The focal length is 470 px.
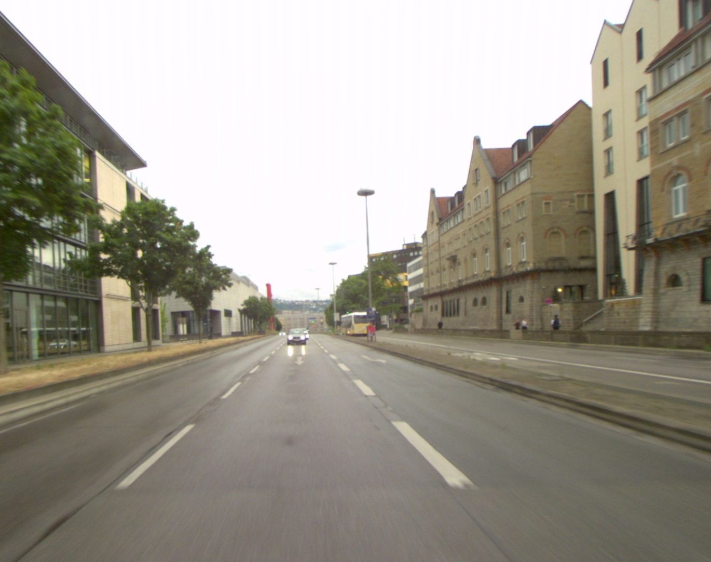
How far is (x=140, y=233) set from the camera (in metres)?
27.9

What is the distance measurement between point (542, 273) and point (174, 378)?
36.9 m

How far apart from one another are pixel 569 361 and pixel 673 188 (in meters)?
15.3

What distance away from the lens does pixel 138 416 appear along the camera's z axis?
28.2 ft

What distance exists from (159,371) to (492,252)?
141 ft

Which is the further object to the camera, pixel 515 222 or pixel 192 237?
pixel 515 222

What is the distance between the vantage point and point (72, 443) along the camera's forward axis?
6483mm

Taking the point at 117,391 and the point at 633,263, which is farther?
the point at 633,263

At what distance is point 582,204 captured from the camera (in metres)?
45.9

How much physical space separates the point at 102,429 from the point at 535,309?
41.7m

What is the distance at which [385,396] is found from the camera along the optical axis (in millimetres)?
11083

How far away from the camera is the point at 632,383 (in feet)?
43.1

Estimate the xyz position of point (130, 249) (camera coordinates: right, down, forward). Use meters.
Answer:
(-13.12, -1.83, 26.22)

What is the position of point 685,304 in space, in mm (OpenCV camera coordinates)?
(17445, 1450, 27753)

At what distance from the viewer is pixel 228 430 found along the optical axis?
24.4ft

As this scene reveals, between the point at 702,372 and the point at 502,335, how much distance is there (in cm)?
2573

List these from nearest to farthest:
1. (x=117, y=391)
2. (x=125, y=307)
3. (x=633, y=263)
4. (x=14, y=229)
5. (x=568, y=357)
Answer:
(x=117, y=391), (x=14, y=229), (x=568, y=357), (x=125, y=307), (x=633, y=263)

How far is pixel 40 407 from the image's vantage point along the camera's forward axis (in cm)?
849

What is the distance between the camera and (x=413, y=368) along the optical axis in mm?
18111

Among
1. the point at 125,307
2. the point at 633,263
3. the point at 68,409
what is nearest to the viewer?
the point at 68,409

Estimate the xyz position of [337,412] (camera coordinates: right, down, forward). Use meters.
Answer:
(-0.41, 2.58, 9.01)

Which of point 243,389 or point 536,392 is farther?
point 243,389

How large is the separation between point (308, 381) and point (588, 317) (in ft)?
104
